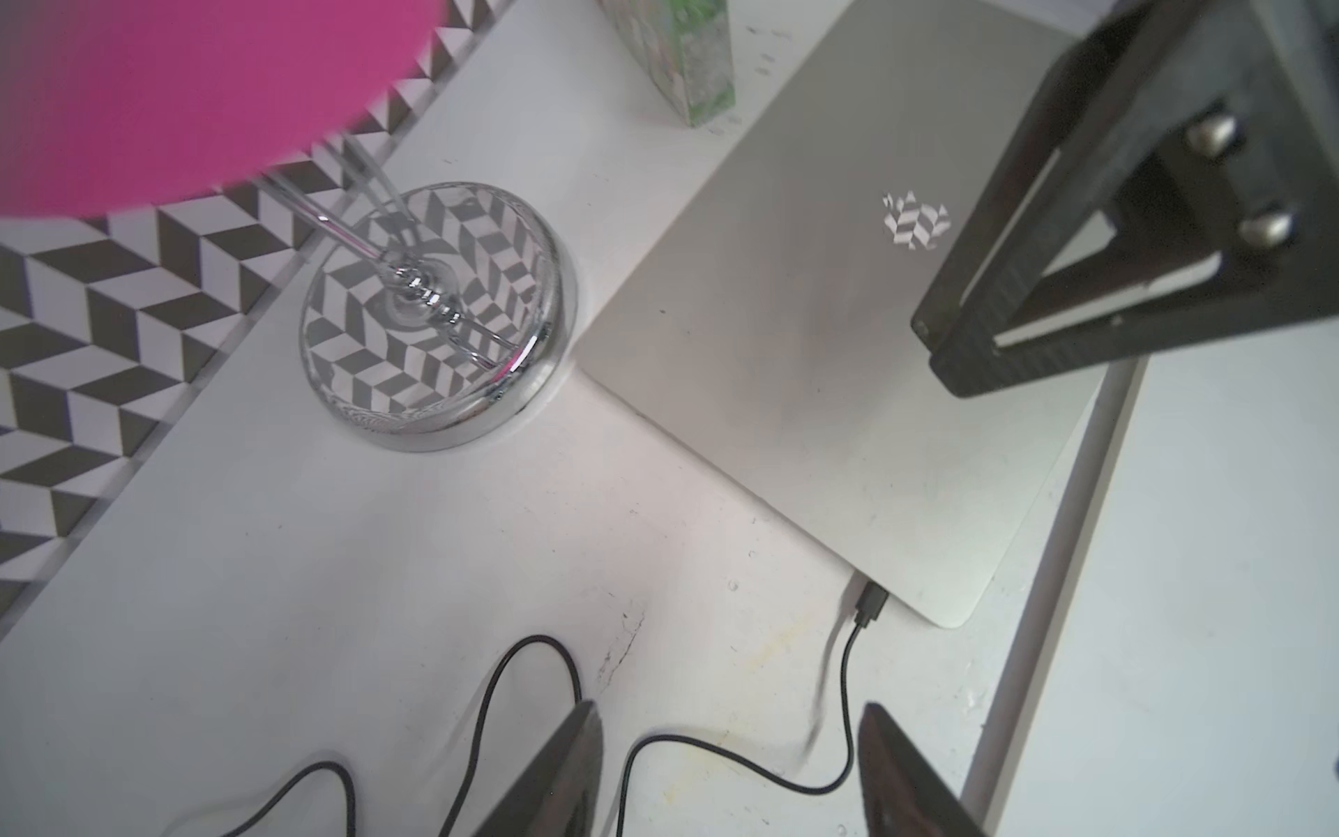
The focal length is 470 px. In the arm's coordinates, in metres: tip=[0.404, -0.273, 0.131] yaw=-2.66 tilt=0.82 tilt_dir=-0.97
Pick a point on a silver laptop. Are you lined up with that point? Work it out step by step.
Silver laptop: pixel (750, 341)
Spot straight below the gripper: (734, 660)
Gap right in the picture ≈ 0.013 m
Gap up in the picture ≈ 0.140 m
Picture right, in the arm's axes = (cos(yaw), sin(yaw)) = (cos(-2.66), sin(-2.66)) = (-0.886, -0.463)
Picture up, in the arm's axes = (-sin(yaw), cos(yaw)) = (0.463, -0.886)
Move = gap right · picture right + gap up · picture up = 0.013 · (-0.886, -0.463) + 0.140 · (0.463, -0.886) = (0.053, -0.130) m
Goal = tip + move = (0.404, -0.273) + (0.053, -0.130) = (0.457, -0.403) m
Distance to move = √(0.053² + (-0.130)²) = 0.140 m
Lined up (within 0.02 m)? 0.140 ≥ 0.02, so no
